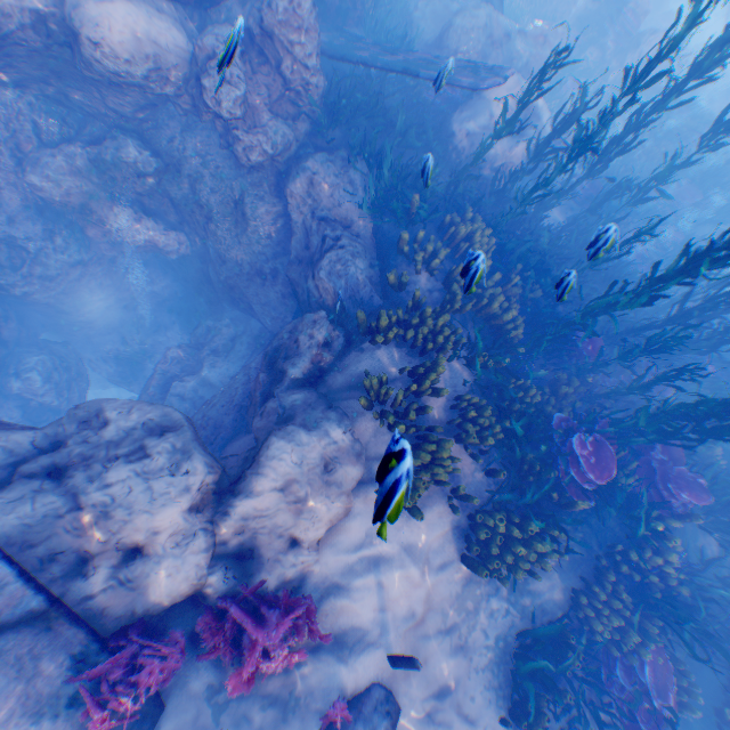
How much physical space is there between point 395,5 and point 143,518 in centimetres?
1890

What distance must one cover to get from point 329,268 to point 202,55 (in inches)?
199

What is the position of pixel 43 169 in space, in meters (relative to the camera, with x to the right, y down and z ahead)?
(-7.76, -4.73, 8.82)

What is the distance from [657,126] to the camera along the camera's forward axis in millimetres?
15562

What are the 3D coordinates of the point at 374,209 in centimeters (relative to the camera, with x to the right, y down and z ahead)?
(24, -389, 911)

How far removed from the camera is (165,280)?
1388 centimetres

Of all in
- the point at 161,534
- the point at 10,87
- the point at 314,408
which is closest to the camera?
the point at 161,534

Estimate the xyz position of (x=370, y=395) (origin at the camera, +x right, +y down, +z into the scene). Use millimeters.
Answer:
(93, 549, 6633)

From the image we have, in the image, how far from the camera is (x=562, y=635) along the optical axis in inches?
269

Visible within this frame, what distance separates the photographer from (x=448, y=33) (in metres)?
11.7

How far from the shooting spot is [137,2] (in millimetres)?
7348

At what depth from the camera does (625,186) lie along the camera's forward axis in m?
10.2

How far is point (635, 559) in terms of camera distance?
720 cm

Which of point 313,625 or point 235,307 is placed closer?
point 313,625

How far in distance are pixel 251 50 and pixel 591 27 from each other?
17013 millimetres

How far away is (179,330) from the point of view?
15.6 meters

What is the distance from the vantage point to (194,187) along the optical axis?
9.71 meters

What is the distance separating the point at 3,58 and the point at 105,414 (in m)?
8.02

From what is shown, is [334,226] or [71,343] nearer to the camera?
[334,226]

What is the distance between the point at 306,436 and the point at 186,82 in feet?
27.2

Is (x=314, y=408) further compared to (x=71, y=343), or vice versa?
(x=71, y=343)

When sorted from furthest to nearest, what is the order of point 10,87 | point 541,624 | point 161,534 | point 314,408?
1. point 10,87
2. point 541,624
3. point 314,408
4. point 161,534

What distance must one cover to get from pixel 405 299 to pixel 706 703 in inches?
404
